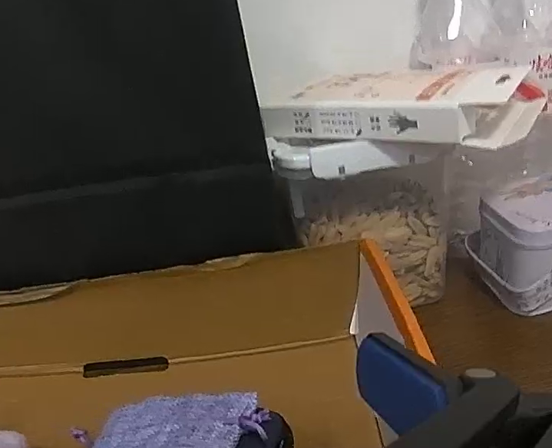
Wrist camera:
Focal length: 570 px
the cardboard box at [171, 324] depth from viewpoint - 349 millimeters.
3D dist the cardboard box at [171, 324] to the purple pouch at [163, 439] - 110 millimeters.
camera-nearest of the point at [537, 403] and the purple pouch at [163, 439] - The point at [537, 403].
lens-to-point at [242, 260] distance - 334 millimeters.
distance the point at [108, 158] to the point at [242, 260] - 98 millimeters.
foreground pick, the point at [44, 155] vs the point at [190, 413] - The point at [190, 413].
